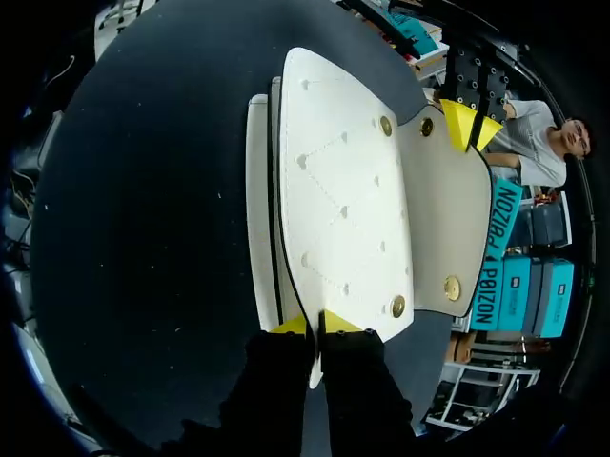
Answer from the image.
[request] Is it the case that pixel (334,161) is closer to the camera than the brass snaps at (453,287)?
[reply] yes
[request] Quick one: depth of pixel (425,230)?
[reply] ~15.9cm
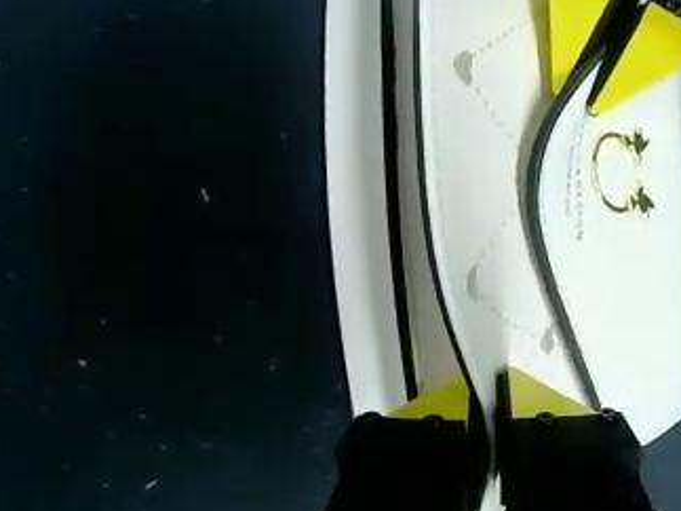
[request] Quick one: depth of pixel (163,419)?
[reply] ~12.1cm
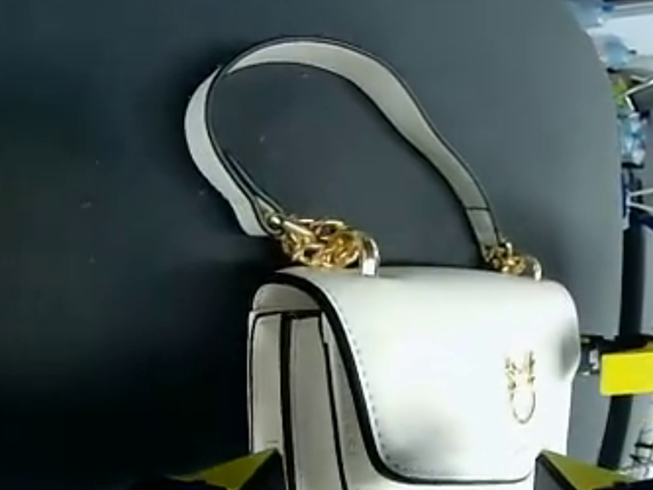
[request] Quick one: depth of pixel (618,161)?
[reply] ~55.5cm
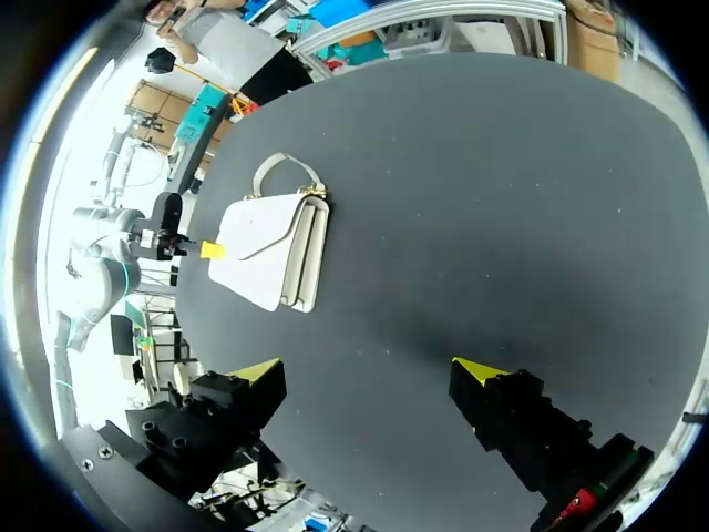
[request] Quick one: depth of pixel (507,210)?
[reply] ~17.5cm
